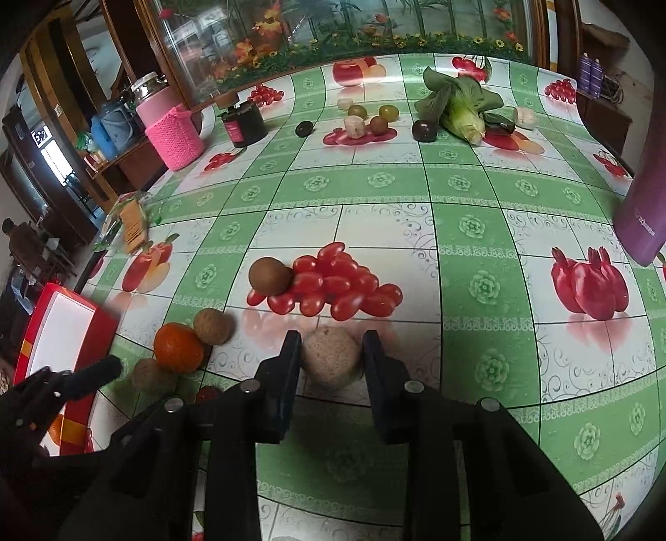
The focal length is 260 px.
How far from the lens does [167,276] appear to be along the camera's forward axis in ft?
0.652

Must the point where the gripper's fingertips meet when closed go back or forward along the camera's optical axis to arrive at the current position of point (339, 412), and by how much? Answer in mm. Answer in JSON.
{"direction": "back", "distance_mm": 18}

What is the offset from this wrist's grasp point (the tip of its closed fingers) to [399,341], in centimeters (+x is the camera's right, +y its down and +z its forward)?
(3.4, -0.2, -0.4)

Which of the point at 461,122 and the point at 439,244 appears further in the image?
the point at 461,122

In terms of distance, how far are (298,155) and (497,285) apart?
9.34 inches

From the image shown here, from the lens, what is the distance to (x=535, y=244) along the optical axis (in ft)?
0.445

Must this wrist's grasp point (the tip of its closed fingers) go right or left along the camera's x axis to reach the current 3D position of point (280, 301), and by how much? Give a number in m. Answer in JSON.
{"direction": "left", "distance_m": 0.031}

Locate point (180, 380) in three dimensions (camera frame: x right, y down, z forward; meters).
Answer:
(-0.098, 0.069, 0.137)

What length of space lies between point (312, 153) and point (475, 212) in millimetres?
183

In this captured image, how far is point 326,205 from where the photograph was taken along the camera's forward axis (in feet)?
0.654

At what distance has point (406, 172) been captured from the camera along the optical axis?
0.670 feet

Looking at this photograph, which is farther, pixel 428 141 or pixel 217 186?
pixel 217 186

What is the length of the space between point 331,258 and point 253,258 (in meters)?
0.059

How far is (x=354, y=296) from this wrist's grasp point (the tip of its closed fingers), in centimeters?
3.2

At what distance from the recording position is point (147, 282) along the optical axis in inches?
7.96

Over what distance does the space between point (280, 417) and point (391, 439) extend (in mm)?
34

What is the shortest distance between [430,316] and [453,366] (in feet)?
0.097

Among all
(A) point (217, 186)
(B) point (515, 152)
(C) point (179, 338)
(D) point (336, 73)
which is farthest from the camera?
(D) point (336, 73)

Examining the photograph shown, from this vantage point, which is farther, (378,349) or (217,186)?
(217,186)

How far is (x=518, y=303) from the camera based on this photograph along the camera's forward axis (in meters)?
0.118

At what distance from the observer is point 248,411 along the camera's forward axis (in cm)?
6.6

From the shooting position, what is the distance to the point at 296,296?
154 millimetres

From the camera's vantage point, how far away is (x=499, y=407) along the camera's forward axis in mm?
61

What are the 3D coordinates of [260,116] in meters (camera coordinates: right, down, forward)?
(-0.102, -0.230, 0.313)

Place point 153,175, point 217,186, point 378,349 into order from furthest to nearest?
point 153,175, point 217,186, point 378,349

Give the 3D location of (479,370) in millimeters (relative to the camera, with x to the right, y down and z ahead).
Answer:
(74, 47, 105)

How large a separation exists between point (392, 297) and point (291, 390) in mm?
80
